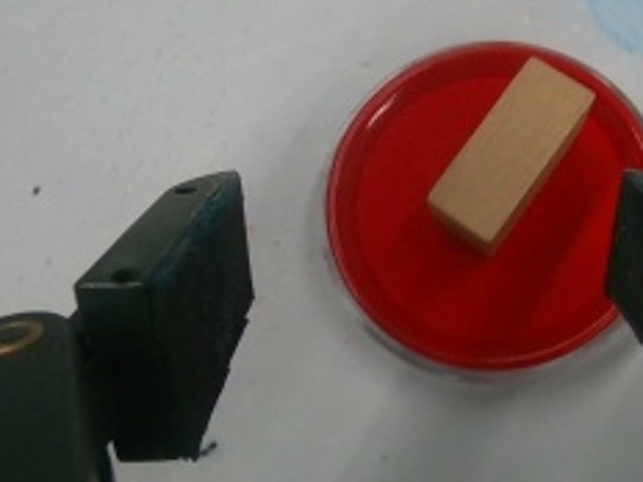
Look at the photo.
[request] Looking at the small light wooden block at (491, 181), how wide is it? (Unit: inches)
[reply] 0.6 in
